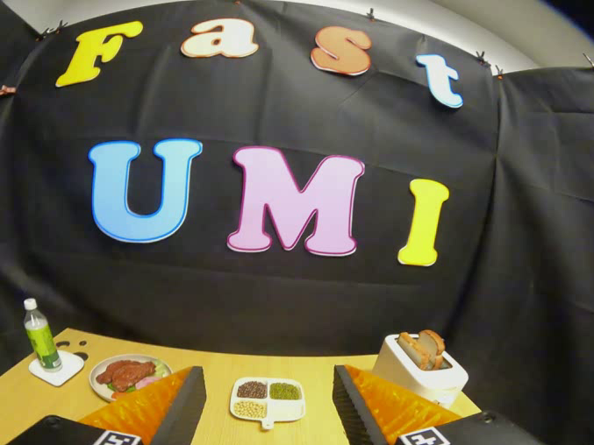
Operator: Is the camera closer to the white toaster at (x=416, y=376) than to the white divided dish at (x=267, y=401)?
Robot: yes
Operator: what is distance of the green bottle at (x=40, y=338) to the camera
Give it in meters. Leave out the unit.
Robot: 0.410
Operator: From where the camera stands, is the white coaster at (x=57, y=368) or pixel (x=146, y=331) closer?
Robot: white coaster at (x=57, y=368)
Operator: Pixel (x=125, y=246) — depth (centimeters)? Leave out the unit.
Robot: 72.6
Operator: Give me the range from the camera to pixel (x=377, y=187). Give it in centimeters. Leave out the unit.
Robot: 82.8
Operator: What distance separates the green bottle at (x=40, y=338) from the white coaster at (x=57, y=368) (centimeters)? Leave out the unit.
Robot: 10.4
